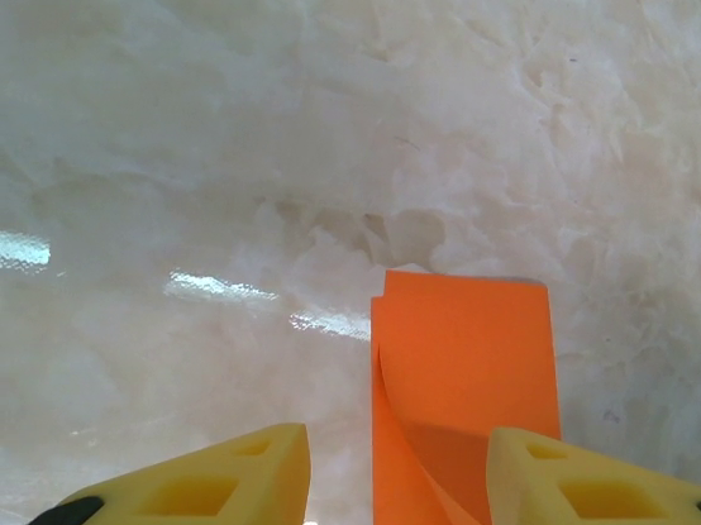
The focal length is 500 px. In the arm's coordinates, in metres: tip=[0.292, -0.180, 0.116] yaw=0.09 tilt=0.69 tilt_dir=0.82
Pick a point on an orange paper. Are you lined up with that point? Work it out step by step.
Orange paper: pixel (463, 367)
Where the gripper would land, going straight down: (249, 356)
Error right in the image ≈ 0.096 m
Error up in the image ≈ -0.014 m
Image right, in the arm's axes = (cos(yaw), sin(yaw)) = (cos(0.09), sin(0.09)) = (0.996, 0.090)
Image up, in the arm's axes = (-sin(yaw), cos(yaw)) = (-0.090, 0.996)
Move = error right * image right + error up * image up = 0.096 * (0.996, 0.090) + (-0.014) * (-0.090, 0.996) = (0.097, -0.005) m
Target = tip + move = (0.292, -0.180) + (0.097, -0.005) = (0.389, -0.185) m
Length of the move = sqrt(0.097^2 + (-0.005)^2) = 0.097 m
Lined up (within 0.02 m)? 0.097 >= 0.02, so no
